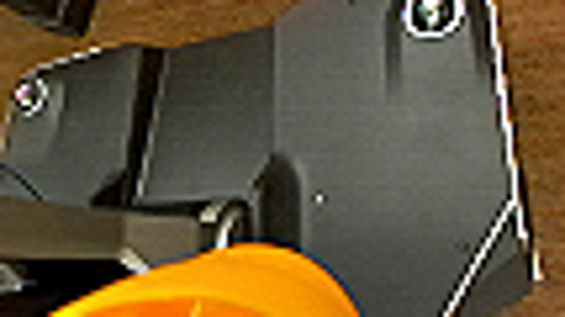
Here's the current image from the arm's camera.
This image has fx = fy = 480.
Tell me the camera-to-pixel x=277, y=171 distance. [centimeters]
47.8 cm.
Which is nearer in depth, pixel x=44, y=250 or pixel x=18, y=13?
Pixel x=44, y=250.
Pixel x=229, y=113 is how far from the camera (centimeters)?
58.0 cm.
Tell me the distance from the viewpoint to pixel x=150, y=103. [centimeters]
62.7 cm.
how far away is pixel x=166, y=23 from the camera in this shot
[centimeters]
80.8 cm.
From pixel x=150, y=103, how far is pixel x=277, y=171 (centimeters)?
23.9 cm.
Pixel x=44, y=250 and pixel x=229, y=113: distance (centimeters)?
32.4 cm.
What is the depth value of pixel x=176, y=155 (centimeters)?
59.1 cm.
